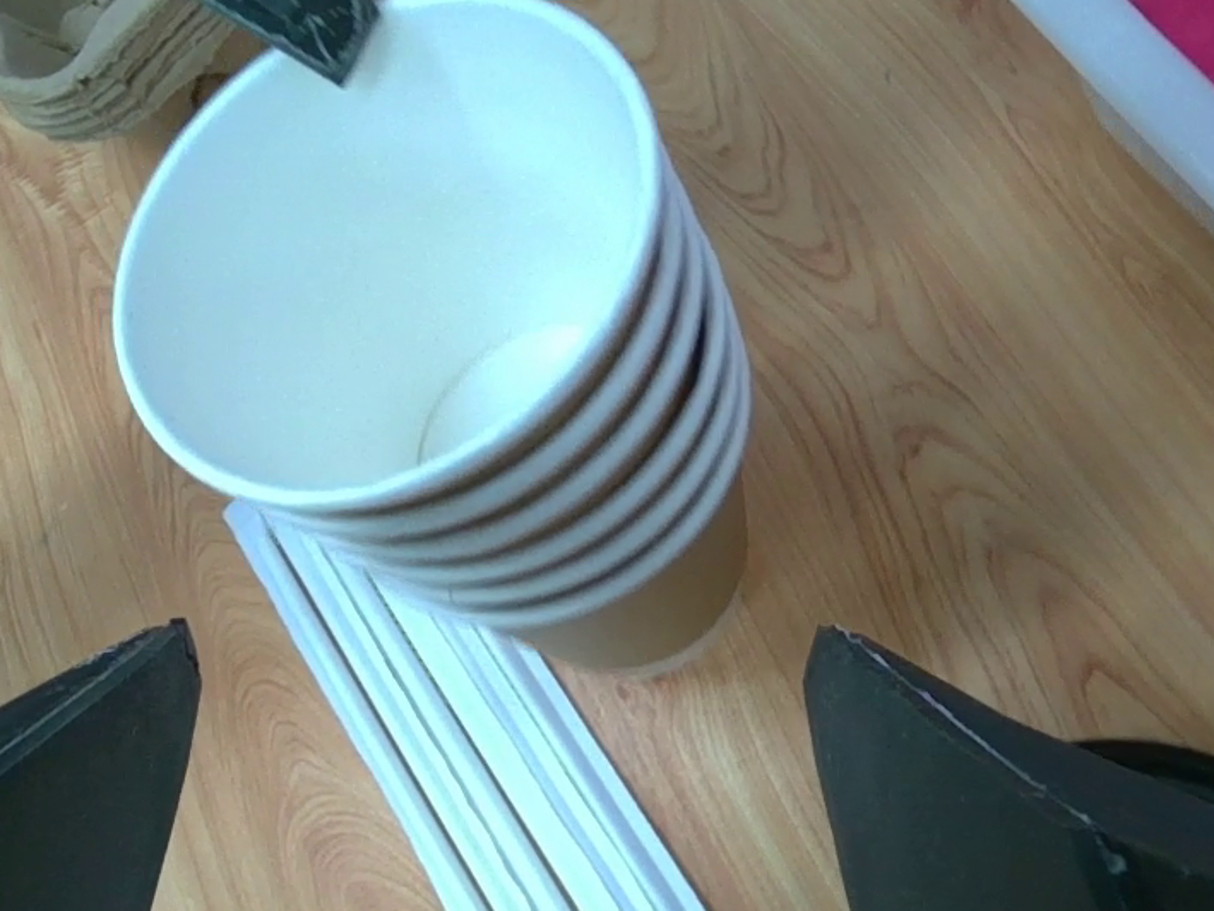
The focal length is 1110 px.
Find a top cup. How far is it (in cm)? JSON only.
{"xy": [396, 232], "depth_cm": 20.7}
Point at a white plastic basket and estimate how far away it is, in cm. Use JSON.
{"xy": [1187, 149], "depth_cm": 19.0}
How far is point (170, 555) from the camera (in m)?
0.381
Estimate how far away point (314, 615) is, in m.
0.354
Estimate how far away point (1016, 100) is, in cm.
30.8
